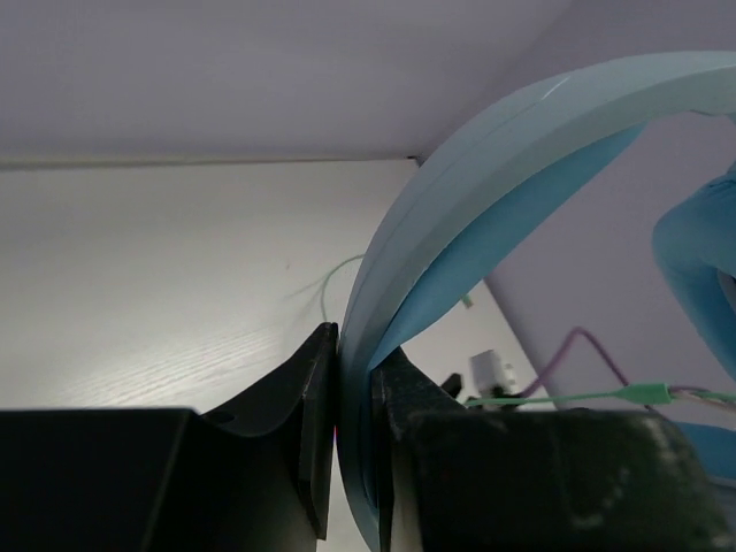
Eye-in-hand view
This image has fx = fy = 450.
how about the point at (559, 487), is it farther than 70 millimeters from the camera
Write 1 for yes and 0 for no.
0

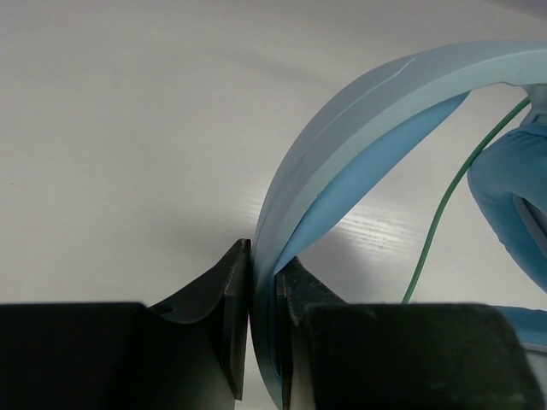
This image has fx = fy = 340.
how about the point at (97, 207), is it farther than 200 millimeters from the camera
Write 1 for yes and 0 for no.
1

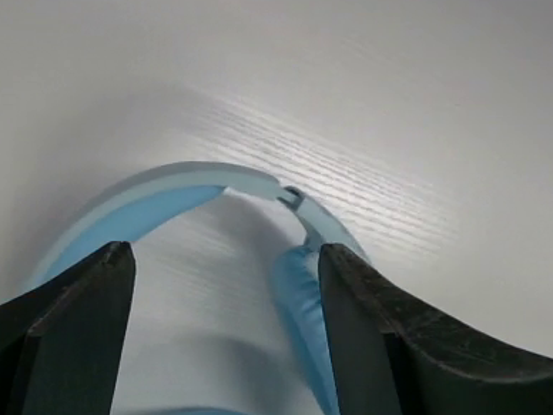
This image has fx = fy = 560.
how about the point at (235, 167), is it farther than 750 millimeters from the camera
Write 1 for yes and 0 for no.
0

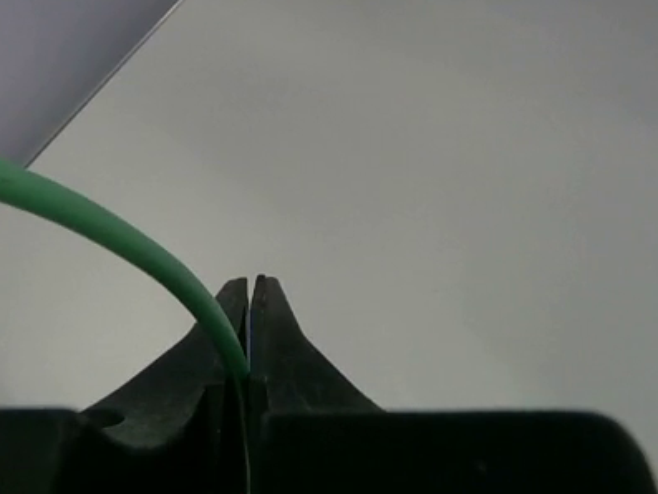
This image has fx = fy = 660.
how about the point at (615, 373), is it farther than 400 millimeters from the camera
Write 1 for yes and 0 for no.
0

